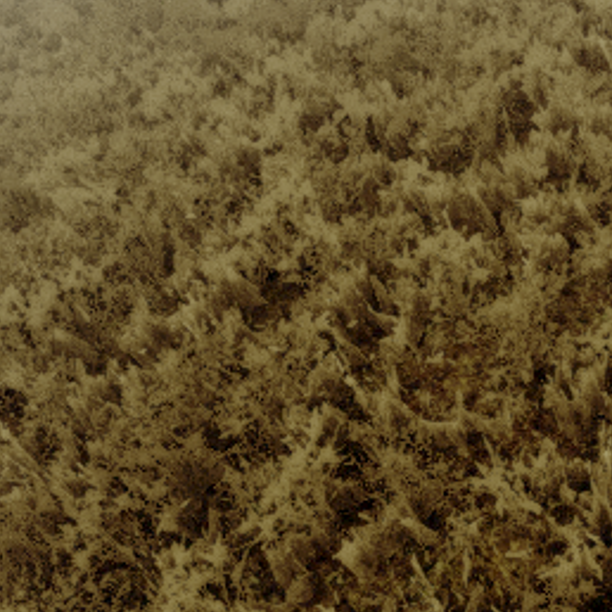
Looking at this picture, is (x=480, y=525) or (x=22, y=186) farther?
(x=22, y=186)

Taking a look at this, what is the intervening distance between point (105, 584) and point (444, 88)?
3.97m

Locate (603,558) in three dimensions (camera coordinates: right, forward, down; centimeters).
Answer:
(124, 338, 100)

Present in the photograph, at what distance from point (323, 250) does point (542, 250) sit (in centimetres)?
138

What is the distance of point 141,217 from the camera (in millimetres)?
5541

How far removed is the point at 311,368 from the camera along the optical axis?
4.61 metres

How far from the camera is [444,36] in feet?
19.6

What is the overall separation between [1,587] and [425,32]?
15.4 ft

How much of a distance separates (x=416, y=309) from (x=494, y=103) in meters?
1.71

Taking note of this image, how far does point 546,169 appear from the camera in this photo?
4750 mm

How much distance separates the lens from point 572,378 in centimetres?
409

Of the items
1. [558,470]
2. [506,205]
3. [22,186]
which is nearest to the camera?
[558,470]

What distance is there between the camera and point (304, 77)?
617 centimetres

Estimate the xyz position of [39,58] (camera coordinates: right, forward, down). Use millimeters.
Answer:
(-3126, 8711, -2928)

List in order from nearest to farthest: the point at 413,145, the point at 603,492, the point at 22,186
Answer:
1. the point at 603,492
2. the point at 413,145
3. the point at 22,186

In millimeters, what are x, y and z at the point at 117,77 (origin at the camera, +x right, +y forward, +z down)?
(-1956, 7705, -2395)

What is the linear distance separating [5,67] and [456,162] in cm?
642

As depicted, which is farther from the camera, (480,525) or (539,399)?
(539,399)

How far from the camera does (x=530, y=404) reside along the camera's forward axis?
420cm

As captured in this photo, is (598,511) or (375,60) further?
(375,60)

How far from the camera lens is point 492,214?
5144 millimetres

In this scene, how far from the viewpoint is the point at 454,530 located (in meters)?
3.90

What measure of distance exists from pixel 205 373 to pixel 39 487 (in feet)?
3.51
